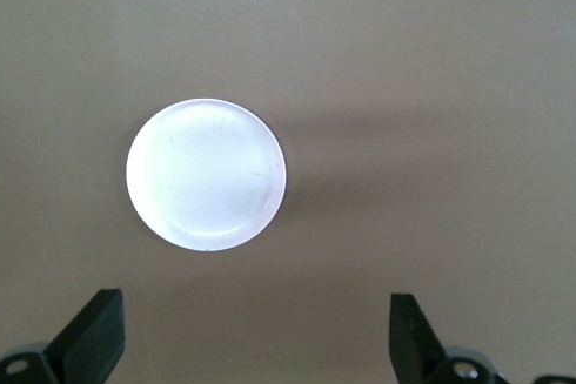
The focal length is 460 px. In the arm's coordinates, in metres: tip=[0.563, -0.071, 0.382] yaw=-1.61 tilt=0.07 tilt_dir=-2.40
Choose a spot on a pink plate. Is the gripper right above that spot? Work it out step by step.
Pink plate: at (207, 175)
Going straight down, the gripper lands at: (263, 137)
Gap right in the picture ≈ -0.068 m
Gap up in the picture ≈ -0.046 m
Picture right, in the arm's axes = (cos(yaw), sin(yaw)) = (cos(-1.61), sin(-1.61)) = (-0.039, -0.999)
Picture up, in the arm's axes = (-sin(yaw), cos(yaw)) = (0.999, -0.039)
Move = gap right * picture right + gap up * picture up = -0.068 * (-0.039, -0.999) + (-0.046) * (0.999, -0.039) = (-0.043, 0.070) m
New position = tip + move = (0.563, -0.071) + (-0.043, 0.070) = (0.520, -0.001) m
Length of the move = sqrt((-0.043)^2 + 0.070^2) = 0.082 m
Lined up (within 0.02 m)? 0.082 >= 0.02, so no
